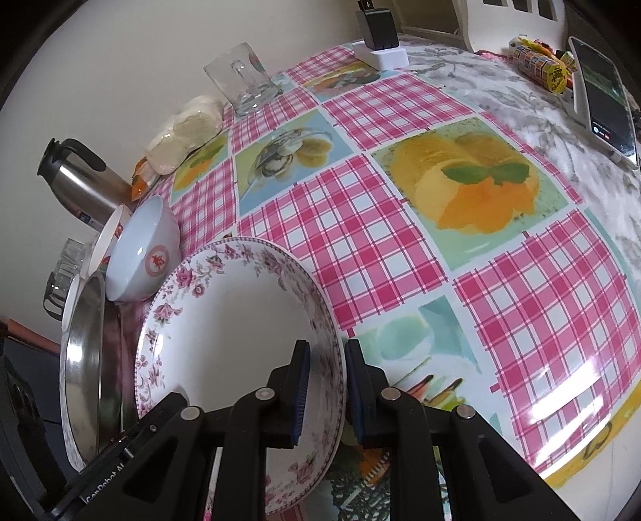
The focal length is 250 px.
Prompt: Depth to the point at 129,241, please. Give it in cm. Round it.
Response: approximately 21 cm

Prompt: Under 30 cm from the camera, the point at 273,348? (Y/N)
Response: Y

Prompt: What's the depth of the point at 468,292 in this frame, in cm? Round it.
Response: approximately 11 cm

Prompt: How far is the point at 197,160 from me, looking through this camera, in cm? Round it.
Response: approximately 31 cm

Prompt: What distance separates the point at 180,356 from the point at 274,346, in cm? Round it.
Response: approximately 9 cm

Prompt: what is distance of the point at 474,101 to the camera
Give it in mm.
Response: approximately 159 mm

